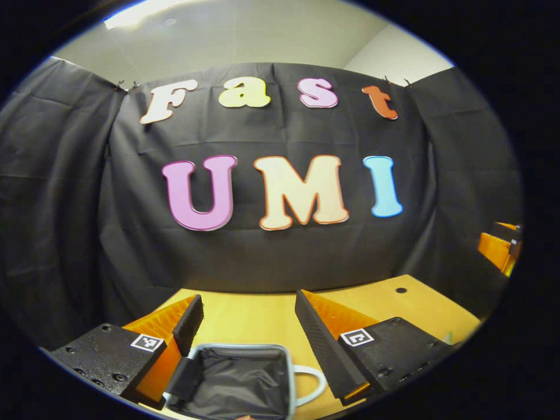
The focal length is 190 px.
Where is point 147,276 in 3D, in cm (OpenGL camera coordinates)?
(-59.9, -35.8, -65.1)

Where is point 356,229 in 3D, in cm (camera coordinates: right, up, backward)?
(31.2, -8.7, -71.3)

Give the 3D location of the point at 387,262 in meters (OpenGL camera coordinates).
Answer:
(0.510, -0.265, -0.731)

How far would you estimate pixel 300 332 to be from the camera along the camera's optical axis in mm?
440

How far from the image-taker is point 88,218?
48.3 cm

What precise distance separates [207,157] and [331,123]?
556 millimetres

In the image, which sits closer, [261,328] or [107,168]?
[261,328]

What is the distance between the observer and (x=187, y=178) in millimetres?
637

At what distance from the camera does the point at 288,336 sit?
0.42 m

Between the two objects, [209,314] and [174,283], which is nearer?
[209,314]

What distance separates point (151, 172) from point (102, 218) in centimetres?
36.5

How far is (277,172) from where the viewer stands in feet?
2.20

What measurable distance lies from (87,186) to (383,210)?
129.7 cm

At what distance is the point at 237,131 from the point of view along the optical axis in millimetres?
683

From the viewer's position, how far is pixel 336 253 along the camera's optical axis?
2.333ft

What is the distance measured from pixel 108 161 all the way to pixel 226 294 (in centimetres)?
92.4

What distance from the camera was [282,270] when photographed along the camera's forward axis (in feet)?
2.27

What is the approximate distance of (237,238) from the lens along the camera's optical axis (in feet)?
2.17

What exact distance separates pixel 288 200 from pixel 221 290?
498 millimetres

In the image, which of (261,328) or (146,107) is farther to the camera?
(146,107)

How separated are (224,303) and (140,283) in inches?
17.59
